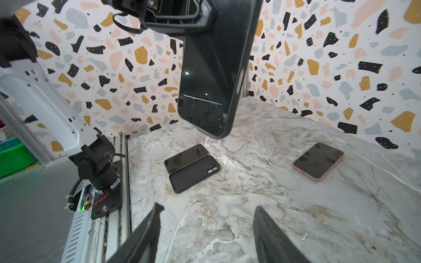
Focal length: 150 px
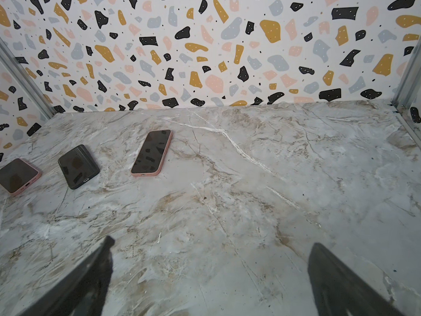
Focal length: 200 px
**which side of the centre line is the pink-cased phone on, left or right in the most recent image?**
left

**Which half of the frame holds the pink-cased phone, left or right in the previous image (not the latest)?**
right

